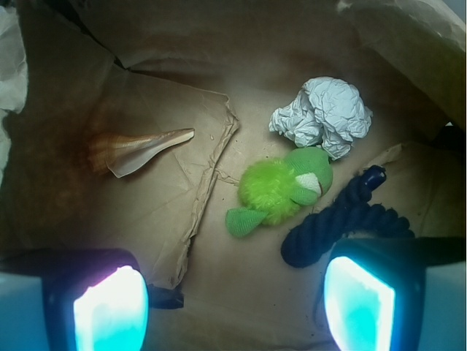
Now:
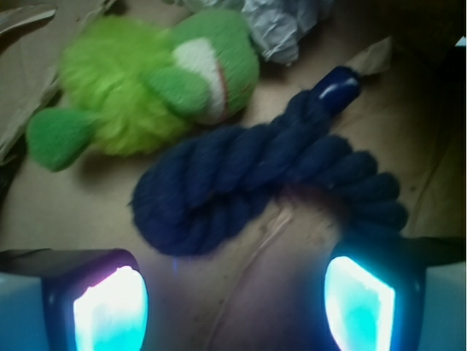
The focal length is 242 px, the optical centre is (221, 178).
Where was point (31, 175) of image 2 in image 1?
[205, 233]
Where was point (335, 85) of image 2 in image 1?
[373, 176]
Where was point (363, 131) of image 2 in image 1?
[388, 185]
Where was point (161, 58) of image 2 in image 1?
[295, 185]
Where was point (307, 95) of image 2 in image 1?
[359, 180]
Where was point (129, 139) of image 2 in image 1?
[280, 220]
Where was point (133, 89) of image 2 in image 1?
[285, 202]
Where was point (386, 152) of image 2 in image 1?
[402, 195]
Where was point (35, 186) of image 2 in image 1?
[209, 239]
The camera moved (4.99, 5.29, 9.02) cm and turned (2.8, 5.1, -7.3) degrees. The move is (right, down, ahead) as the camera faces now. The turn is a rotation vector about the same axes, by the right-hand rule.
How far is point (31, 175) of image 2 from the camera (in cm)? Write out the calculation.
Match in image 1: (205, 233)
Lens distortion: too large to triangulate
Depth ≈ 10.4 cm
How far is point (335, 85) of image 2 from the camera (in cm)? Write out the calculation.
Match in image 1: (373, 176)
Lens distortion: too large to triangulate
Depth ≈ 8.5 cm
